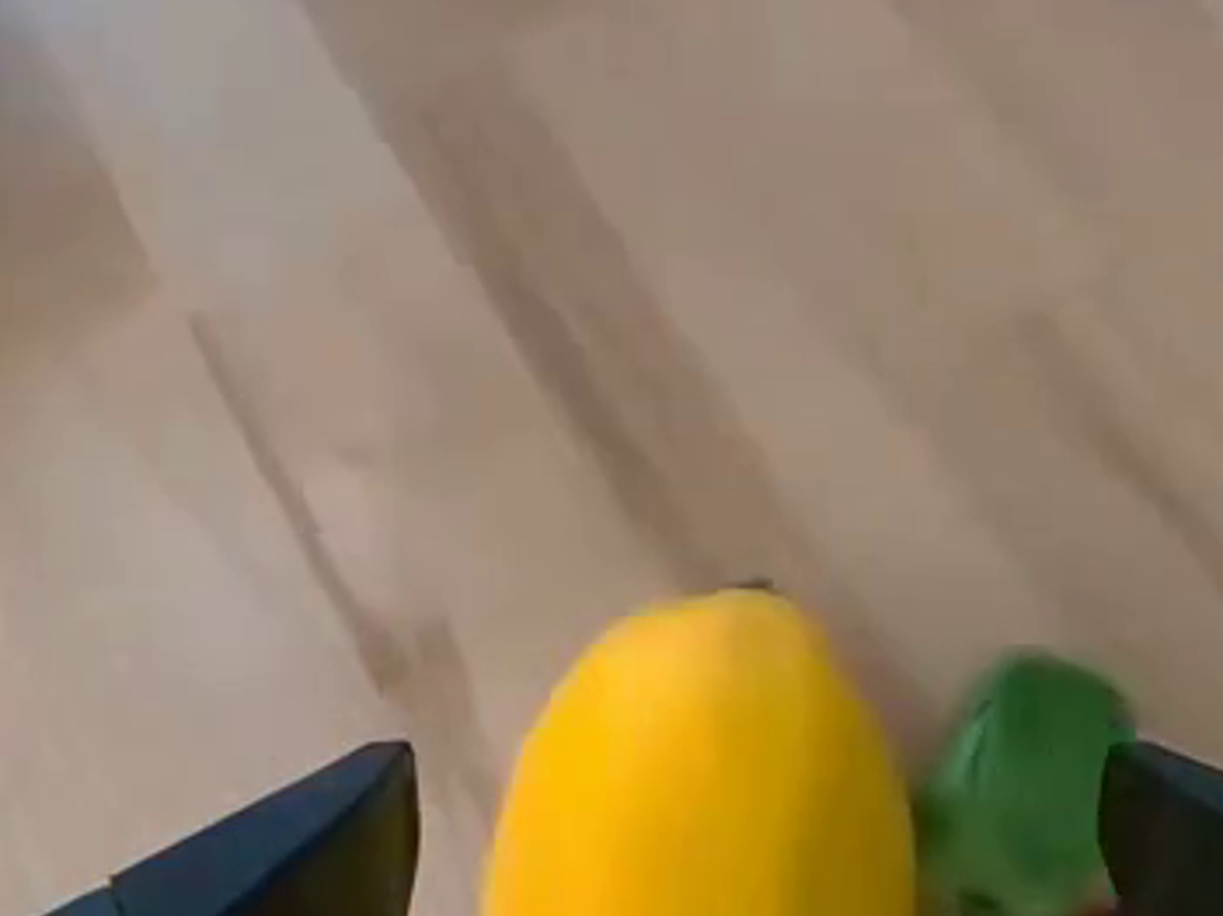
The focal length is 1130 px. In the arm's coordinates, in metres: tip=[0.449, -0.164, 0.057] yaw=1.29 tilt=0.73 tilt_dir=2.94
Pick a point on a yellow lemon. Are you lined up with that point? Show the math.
Yellow lemon: at (698, 882)
Where the gripper would land if it went straight down: (774, 830)
Offset right in the picture ≈ -0.008 m
Offset up in the picture ≈ -0.005 m
Picture right, in the arm's axes = (cos(yaw), sin(yaw)) = (cos(1.29), sin(1.29)) = (0.277, 0.961)
Picture up, in the arm's axes = (-sin(yaw), cos(yaw)) = (-0.961, 0.277)
Move = offset right × picture right + offset up × picture up = -0.008 × (0.277, 0.961) + (-0.005) × (-0.961, 0.277) = (0.003, -0.009) m
Target = tip + move = (0.449, -0.164) + (0.003, -0.009) = (0.452, -0.173) m
Length of the move = √(0.003² + (-0.009)²) = 0.009 m
Lined up (within 0.02 m)? 0.009 < 0.02, so yes
